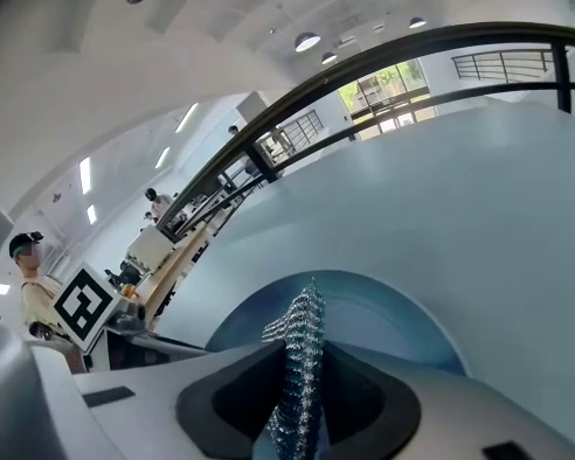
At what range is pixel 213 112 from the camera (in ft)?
15.369

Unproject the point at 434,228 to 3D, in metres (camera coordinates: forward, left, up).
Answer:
(0.162, -0.164, 0.007)

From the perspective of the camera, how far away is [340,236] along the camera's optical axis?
0.249 metres

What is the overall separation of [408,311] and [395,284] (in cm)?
5.2

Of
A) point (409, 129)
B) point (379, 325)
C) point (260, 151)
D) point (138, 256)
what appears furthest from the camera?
point (138, 256)

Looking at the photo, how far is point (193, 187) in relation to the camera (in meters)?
1.123

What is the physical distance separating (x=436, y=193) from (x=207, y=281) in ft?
1.617

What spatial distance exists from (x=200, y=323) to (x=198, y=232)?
3.168 ft

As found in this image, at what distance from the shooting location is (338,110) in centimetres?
548.6

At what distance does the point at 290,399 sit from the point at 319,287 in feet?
0.359

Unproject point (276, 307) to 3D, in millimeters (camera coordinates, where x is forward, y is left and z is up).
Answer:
(189, 14, -88)

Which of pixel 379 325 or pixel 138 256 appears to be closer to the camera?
pixel 379 325

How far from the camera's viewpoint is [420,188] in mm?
223

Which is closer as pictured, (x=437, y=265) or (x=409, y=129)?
(x=437, y=265)

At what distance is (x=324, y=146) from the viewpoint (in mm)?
728

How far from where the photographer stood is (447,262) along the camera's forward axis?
126 millimetres

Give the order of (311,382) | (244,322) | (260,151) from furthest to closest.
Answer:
(260,151), (244,322), (311,382)

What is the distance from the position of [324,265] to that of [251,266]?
0.164 metres

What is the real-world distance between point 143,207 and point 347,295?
23.152ft

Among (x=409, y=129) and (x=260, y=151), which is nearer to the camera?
(x=409, y=129)

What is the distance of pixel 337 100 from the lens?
17.203 feet

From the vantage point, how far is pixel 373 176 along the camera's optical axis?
12.88 inches

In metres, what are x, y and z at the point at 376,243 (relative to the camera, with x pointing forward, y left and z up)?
(0.198, -0.108, -0.014)
